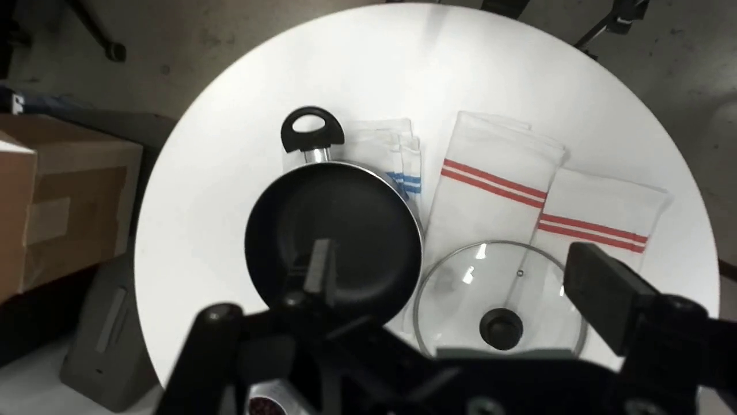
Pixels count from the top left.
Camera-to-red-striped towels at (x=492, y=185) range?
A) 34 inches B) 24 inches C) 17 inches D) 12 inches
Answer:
B
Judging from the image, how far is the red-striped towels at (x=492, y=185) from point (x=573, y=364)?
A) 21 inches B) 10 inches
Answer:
A
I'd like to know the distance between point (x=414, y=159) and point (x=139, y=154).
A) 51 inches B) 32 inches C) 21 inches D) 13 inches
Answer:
B
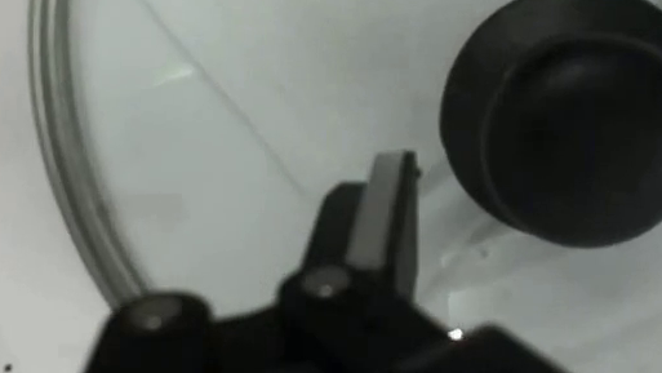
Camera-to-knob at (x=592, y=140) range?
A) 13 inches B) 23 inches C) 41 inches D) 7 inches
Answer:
D
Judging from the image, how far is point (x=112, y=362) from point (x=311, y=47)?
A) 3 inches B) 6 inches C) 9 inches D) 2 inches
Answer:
B
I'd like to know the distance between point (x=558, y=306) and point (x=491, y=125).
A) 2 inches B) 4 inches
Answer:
B
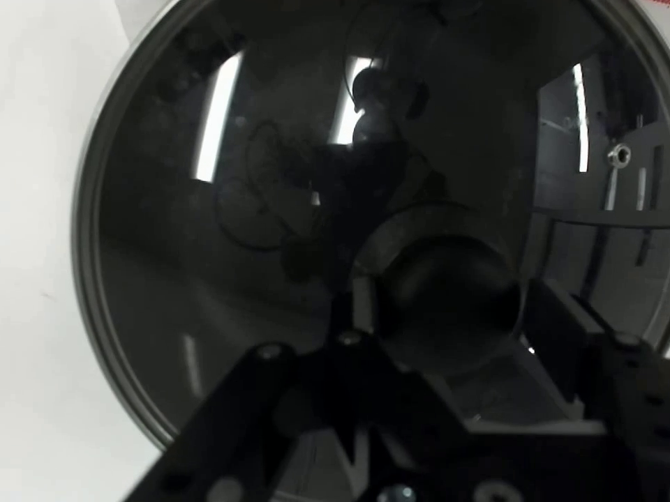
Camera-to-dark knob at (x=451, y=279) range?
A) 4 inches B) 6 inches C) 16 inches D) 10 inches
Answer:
B
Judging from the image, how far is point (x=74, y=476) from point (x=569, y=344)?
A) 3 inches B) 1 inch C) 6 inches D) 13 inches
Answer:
D
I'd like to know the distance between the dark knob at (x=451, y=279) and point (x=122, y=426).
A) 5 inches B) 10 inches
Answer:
B
